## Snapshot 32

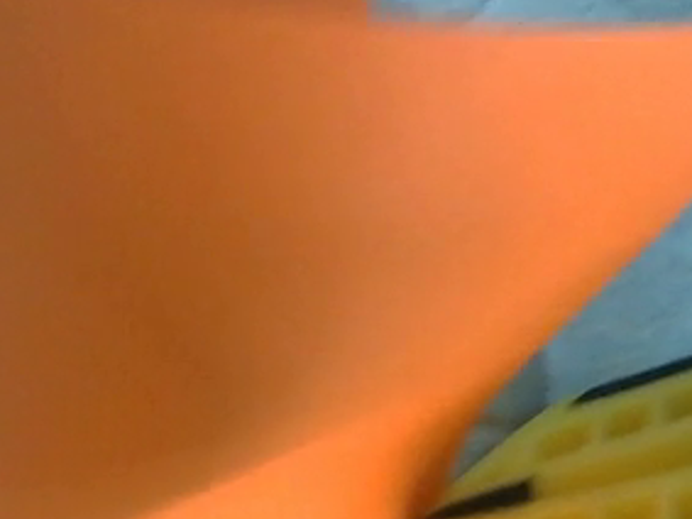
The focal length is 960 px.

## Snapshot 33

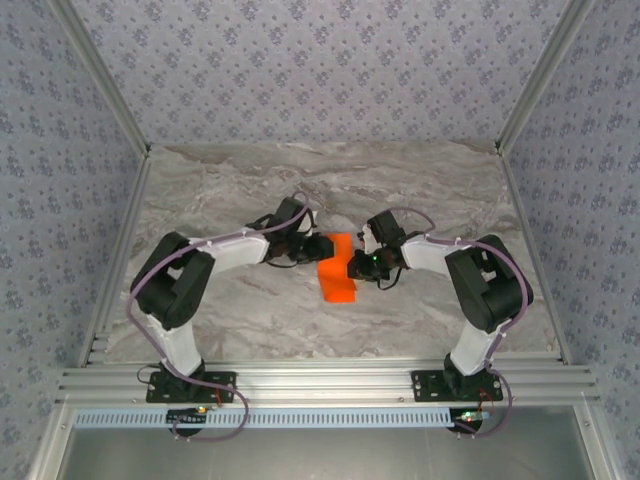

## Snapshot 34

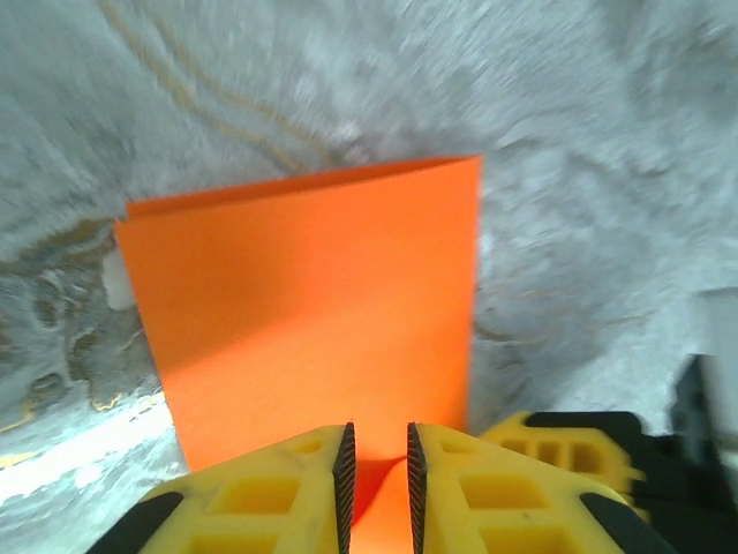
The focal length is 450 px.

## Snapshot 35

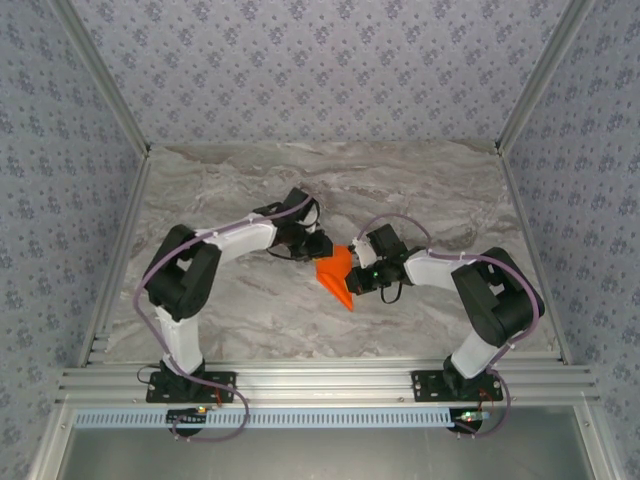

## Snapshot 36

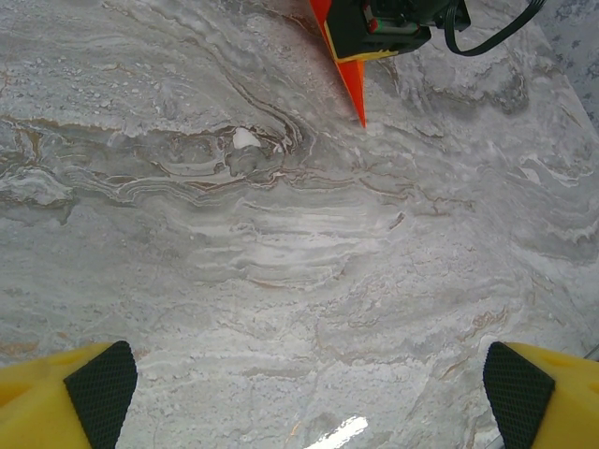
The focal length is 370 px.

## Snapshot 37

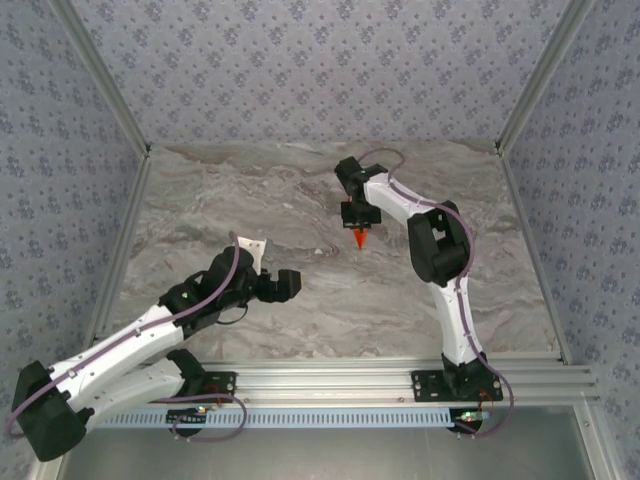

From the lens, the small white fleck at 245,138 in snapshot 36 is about 0.284 m away.
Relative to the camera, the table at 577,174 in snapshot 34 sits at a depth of 0.176 m.
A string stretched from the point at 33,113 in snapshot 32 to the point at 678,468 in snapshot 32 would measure 0.108 m.
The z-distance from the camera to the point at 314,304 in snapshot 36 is 0.266 m.
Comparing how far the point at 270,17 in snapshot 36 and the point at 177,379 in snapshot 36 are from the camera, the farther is the point at 270,17 in snapshot 36.
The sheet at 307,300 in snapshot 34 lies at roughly 0.118 m from the camera.
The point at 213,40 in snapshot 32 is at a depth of 0.132 m.
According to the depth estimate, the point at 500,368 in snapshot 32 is 0.180 m from the camera.
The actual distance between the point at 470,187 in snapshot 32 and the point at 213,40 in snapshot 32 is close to 0.058 m.
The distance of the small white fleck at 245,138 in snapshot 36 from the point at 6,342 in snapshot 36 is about 0.193 m.
